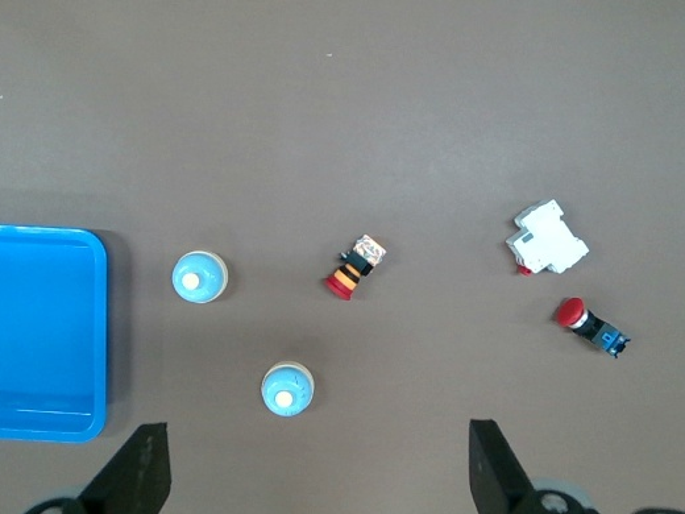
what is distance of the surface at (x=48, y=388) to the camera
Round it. ~65 cm
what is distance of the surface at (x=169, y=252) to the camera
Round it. ~63 cm
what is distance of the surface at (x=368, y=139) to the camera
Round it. ~60 cm
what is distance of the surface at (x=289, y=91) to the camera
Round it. ~60 cm
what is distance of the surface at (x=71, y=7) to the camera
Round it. ~61 cm
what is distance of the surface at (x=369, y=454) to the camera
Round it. ~65 cm
